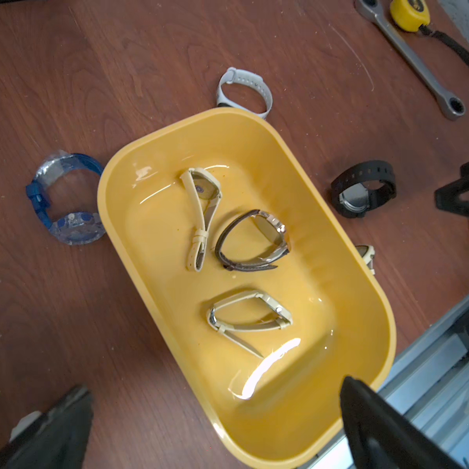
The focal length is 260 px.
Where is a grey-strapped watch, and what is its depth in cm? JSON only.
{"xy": [271, 227], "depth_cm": 26.1}
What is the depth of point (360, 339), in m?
0.227
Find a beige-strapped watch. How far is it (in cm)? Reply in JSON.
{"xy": [200, 184], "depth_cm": 25.8}
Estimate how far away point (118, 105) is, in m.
0.283
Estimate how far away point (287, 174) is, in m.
0.240
